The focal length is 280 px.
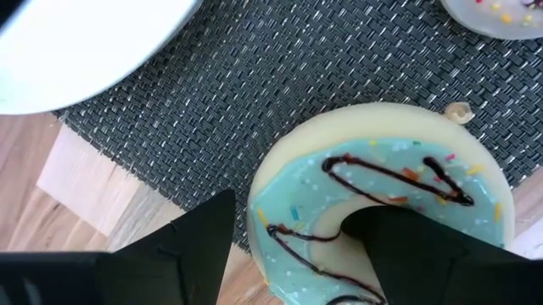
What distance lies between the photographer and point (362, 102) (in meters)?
0.098

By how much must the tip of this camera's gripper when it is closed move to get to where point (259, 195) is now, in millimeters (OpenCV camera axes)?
(-15, -7, -24)

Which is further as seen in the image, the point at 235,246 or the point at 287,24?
the point at 235,246

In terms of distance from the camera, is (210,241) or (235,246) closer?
(210,241)

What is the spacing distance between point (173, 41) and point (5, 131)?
9.4cm

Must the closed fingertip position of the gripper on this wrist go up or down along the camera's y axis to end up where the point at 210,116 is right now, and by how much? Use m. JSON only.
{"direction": "up", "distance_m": 0.034}

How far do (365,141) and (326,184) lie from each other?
1.6 centimetres

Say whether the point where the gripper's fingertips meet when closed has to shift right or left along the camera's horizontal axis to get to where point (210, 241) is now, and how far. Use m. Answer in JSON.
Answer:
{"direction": "left", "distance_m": 0.028}

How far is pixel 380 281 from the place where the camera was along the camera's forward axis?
87 millimetres

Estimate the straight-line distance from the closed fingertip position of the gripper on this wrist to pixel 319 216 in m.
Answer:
0.025

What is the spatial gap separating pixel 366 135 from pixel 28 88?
0.349 feet

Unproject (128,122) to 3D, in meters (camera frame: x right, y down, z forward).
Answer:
(-0.060, -0.014, 0.113)

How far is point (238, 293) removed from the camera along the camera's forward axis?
0.130 metres

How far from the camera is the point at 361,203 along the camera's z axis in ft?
0.268

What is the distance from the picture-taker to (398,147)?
7.3cm

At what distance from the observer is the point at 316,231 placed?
8.7 cm

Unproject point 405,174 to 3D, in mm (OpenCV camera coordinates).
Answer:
(37, 5, 76)

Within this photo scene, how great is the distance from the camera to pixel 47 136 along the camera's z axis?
12.2 cm

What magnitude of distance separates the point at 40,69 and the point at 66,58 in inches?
0.41

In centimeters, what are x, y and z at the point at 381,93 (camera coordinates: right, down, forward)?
(3.8, -2.2, 9.6)

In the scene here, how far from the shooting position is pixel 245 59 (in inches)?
3.93

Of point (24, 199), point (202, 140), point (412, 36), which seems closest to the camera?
point (412, 36)

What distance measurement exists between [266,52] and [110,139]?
75 mm

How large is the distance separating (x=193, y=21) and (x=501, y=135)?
0.115 m

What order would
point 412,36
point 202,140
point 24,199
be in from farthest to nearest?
point 24,199 > point 202,140 > point 412,36

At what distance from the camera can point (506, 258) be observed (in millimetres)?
56
